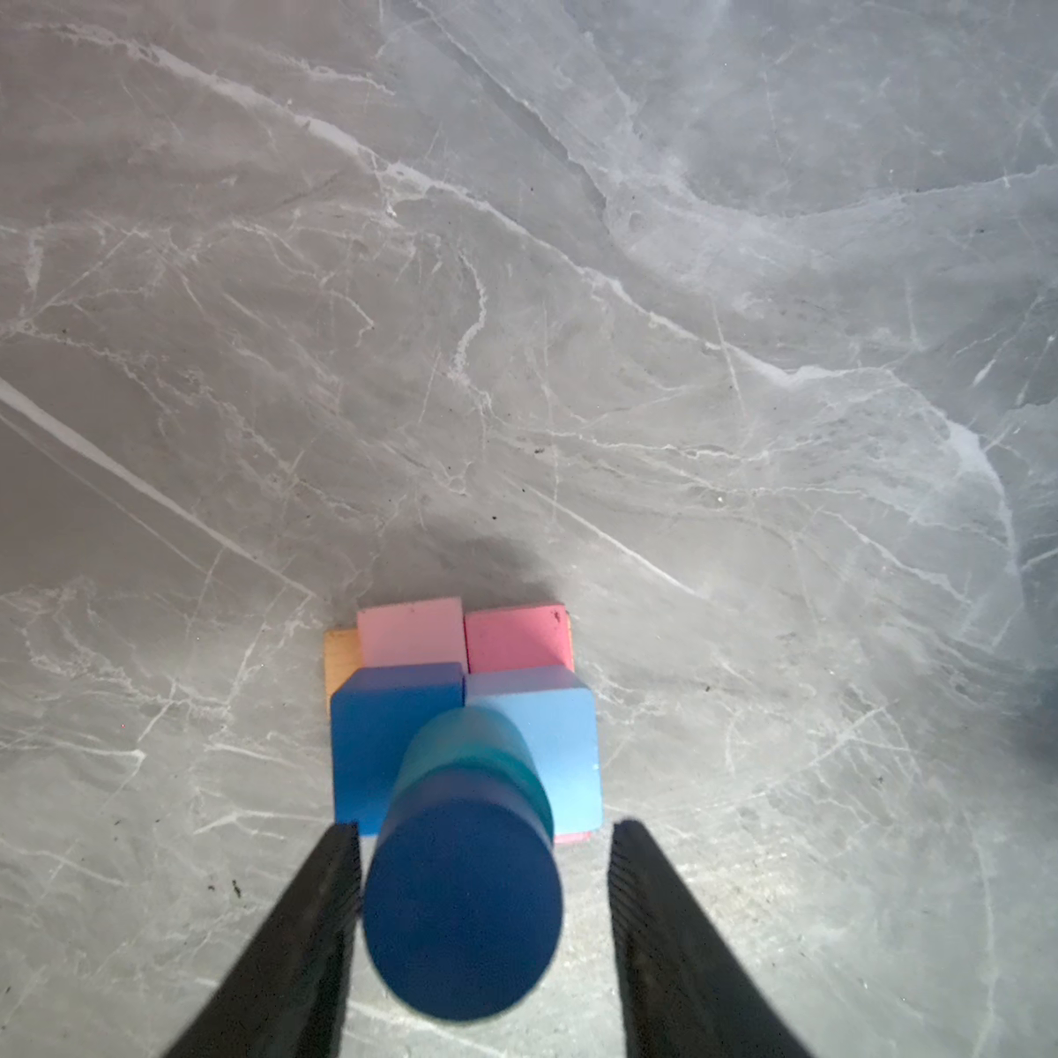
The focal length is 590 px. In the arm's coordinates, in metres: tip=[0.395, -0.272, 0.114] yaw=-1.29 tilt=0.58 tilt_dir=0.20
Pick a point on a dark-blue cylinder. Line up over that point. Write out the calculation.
Dark-blue cylinder: pixel (464, 915)
Going straight down, the gripper lands at: (481, 862)
Offset right in the image ≈ -0.003 m
Offset up in the image ≈ -0.003 m
Image right, in the arm's axes = (cos(yaw), sin(yaw)) = (cos(-1.29), sin(-1.29)) = (0.277, -0.961)
Image up, in the arm's axes = (-sin(yaw), cos(yaw)) = (0.961, 0.277)
Move = offset right × image right + offset up × image up = -0.003 × (0.277, -0.961) + (-0.003) × (0.961, 0.277) = (-0.004, 0.002) m
New position = tip + move = (0.395, -0.272) + (-0.004, 0.002) = (0.391, -0.270) m
Length of the move = √((-0.004)² + 0.002²) = 0.004 m
Already lined up (within 0.02 m)? 0.004 < 0.02, so yes
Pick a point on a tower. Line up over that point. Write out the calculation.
Tower: pixel (564, 742)
Going straight down, the gripper lands at: (481, 862)
Offset right in the image ≈ 0.021 m
Offset up in the image ≈ 0.008 m
Image right, in the arm's axes = (cos(yaw), sin(yaw)) = (cos(-1.29), sin(-1.29)) = (0.277, -0.961)
Image up, in the arm's axes = (-sin(yaw), cos(yaw)) = (0.961, 0.277)
Move = offset right × image right + offset up × image up = 0.021 × (0.277, -0.961) + 0.008 × (0.961, 0.277) = (0.014, -0.018) m
New position = tip + move = (0.395, -0.272) + (0.014, -0.018) = (0.409, -0.290) m
Length of the move = √(0.014² + (-0.018)²) = 0.023 m
Already lined up (within 0.02 m)? 0.023 ≥ 0.02, so no
